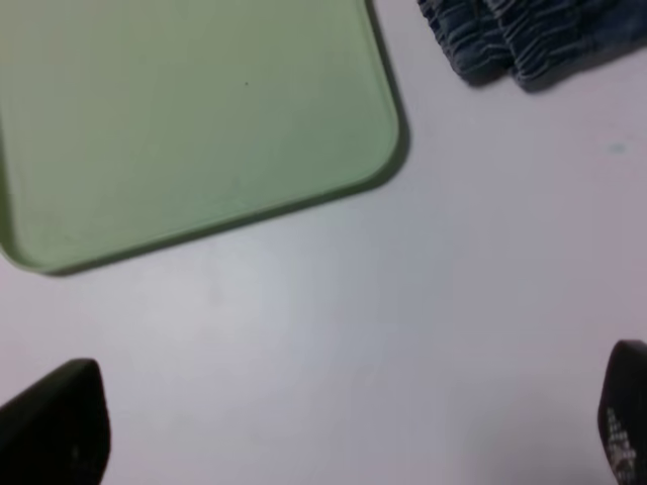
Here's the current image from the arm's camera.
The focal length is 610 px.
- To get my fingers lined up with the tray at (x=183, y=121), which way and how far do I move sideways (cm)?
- left by 9.0 centimetres
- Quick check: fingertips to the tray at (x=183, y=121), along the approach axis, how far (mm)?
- 275 millimetres
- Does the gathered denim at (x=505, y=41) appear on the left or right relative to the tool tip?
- right
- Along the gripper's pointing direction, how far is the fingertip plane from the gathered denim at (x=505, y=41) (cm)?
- 22.5 centimetres
